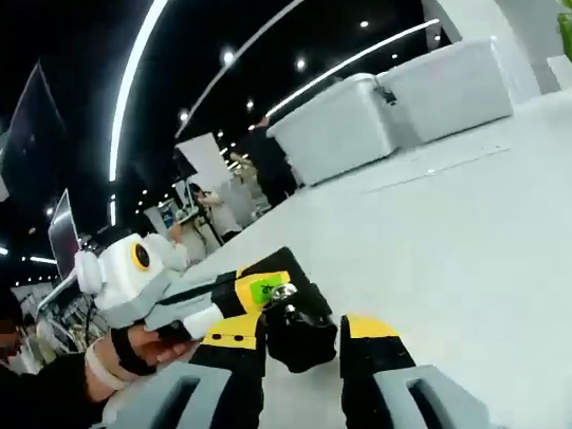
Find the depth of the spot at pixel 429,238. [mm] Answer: Around 169 millimetres
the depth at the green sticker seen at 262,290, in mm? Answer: Around 167 millimetres
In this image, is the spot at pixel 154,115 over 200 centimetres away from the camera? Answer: Yes
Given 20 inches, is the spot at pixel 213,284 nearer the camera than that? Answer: Yes
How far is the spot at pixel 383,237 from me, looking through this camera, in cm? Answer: Around 22.2 centimetres
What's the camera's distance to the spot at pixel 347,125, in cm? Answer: Around 63.8 centimetres
